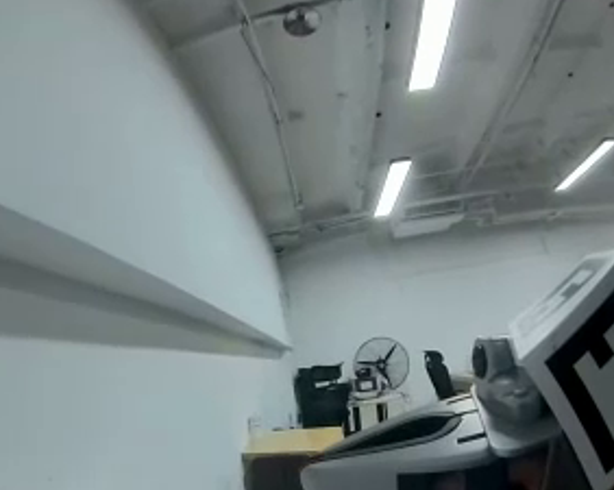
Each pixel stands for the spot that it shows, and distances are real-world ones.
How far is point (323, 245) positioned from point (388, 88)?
2.60m

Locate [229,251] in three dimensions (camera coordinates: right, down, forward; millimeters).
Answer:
(-399, 25, 1764)

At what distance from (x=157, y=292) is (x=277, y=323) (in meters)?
2.46

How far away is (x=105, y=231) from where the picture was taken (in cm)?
58.2

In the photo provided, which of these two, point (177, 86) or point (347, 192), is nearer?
point (177, 86)

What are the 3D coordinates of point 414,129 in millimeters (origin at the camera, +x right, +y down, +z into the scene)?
(1146, -1208, 3762)

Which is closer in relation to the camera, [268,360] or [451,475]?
[451,475]

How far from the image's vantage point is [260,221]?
12.726ft

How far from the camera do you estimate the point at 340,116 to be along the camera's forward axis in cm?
322.3

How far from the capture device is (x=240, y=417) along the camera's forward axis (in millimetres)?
1772

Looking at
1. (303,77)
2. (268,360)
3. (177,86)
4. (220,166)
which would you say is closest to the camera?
(177,86)

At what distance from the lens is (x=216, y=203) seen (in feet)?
5.74

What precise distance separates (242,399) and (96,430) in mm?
1481

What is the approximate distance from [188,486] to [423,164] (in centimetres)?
435.7

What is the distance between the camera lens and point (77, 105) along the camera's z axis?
61.0 centimetres

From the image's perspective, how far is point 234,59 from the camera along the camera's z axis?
215.5 centimetres

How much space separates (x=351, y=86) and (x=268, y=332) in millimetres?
2123

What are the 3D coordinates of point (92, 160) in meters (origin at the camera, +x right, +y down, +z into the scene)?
(-0.422, -0.207, 0.612)

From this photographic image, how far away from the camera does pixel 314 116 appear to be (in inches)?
122.96

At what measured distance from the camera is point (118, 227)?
63.8cm

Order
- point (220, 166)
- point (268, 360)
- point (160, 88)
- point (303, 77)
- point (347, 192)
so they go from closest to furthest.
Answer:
point (160, 88) < point (220, 166) < point (303, 77) < point (268, 360) < point (347, 192)

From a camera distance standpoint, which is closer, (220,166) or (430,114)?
(220,166)

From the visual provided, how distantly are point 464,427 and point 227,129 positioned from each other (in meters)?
2.84
